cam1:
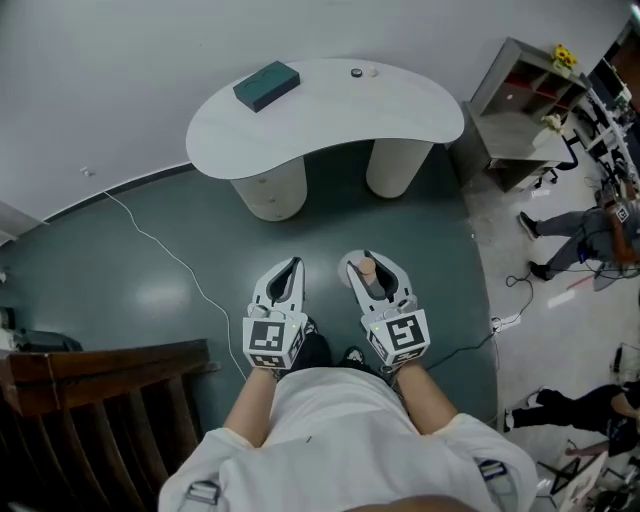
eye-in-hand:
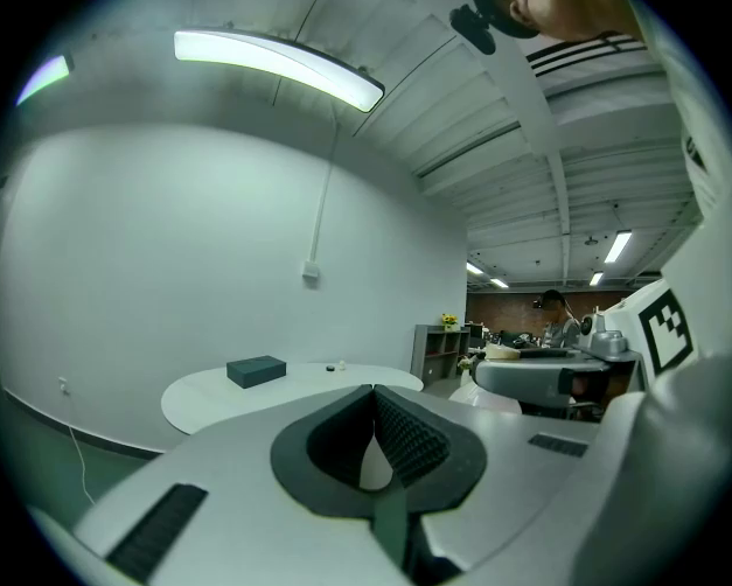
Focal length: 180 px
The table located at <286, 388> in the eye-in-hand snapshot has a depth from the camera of 68 centimetres.
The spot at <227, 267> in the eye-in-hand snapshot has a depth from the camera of 84 centimetres.
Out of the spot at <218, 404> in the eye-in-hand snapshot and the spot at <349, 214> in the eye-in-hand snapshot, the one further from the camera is the spot at <349, 214> in the eye-in-hand snapshot.
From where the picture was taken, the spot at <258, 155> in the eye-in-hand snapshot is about 91 centimetres away.
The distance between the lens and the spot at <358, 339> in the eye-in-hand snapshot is 128 centimetres.
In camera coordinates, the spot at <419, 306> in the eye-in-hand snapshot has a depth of 163 centimetres.
